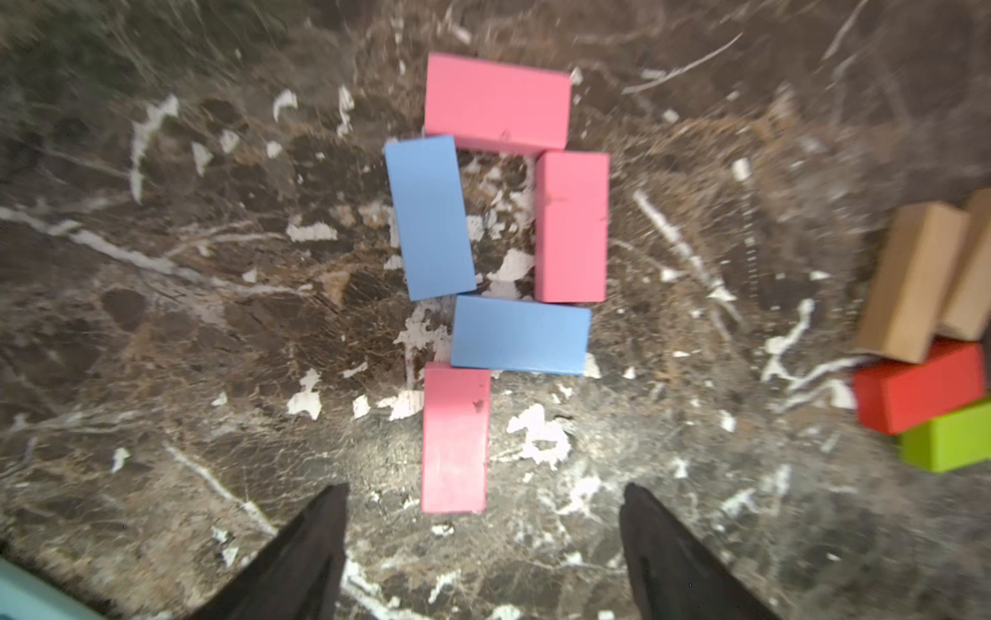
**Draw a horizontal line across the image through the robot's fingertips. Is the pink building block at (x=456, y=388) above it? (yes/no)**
Yes

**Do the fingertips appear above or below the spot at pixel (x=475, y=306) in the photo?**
Below

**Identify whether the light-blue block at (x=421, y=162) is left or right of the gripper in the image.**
Left

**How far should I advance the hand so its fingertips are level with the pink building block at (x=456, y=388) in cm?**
5.7 centimetres

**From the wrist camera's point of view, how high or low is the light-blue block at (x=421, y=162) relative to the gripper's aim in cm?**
7.4 centimetres up

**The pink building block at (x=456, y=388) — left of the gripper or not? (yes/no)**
Yes

